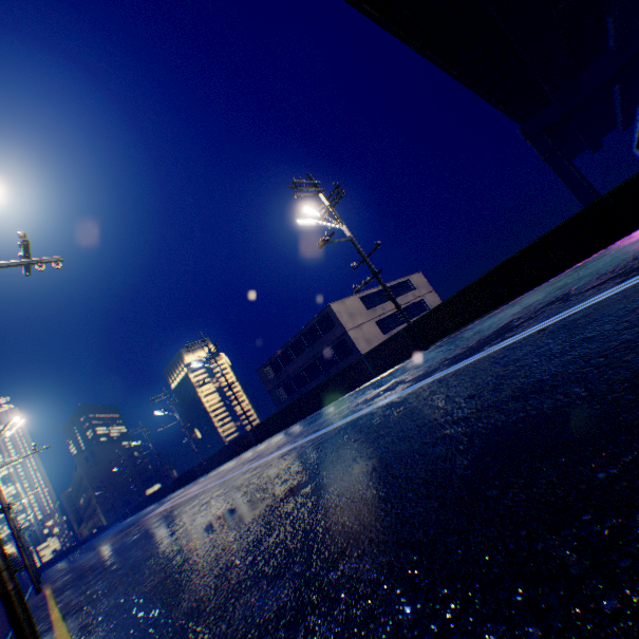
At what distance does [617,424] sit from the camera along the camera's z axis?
5.49 feet

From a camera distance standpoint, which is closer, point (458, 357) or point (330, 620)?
point (330, 620)

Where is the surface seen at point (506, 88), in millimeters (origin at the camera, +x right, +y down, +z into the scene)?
(16230, -20014, 29317)

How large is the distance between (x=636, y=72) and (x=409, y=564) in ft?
199

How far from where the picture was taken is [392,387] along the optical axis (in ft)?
29.5

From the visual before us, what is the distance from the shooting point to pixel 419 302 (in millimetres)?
42410

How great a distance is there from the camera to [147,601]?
12.1 feet

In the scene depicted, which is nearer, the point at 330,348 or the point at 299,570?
the point at 299,570

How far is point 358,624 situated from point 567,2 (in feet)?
117

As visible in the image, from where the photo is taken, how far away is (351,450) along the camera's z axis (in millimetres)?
4724

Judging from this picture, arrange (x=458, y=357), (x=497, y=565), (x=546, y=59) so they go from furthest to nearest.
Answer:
(x=546, y=59), (x=458, y=357), (x=497, y=565)

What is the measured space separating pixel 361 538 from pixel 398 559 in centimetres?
49

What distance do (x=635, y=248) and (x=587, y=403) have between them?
6707 millimetres

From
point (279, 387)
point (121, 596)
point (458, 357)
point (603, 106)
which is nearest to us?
point (121, 596)

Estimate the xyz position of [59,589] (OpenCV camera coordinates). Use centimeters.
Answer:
(-840, 877, 1095)

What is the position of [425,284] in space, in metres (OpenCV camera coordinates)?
(13.92, -4.51, 44.36)

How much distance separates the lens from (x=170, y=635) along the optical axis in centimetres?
249

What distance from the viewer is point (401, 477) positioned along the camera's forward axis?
2.69 meters

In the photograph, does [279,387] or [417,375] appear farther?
[279,387]

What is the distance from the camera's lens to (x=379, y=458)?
353cm

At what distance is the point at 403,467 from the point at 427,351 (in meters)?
11.2

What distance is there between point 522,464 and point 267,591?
1809mm

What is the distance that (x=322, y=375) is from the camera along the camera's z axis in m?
34.6
